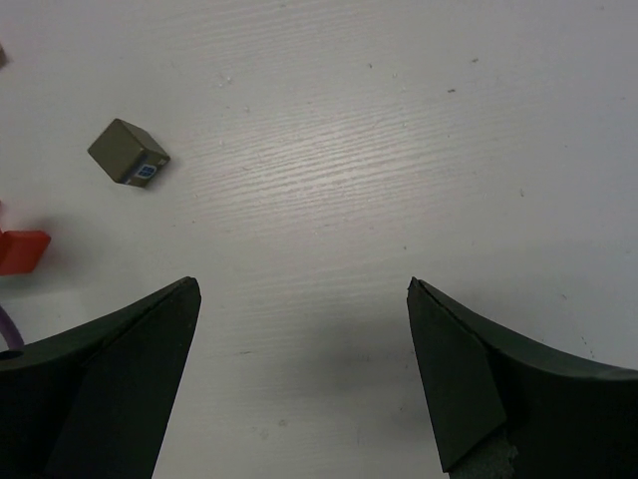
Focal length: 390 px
Question: What's the horizontal offset of the red block at column 23, row 248 from the tool tip in this view? Tell me briefly.
Answer: Best guess: 19.3 cm left.

Question: Please report the distance between the fingertips and the grey-brown cube at column 125, row 150. Tell me briefly.
Answer: Looks like 15.8 cm.

Question: With 3.2 cm more along my pointing direction, would I still be short of the red block at column 23, row 248? True or false?
Answer: true

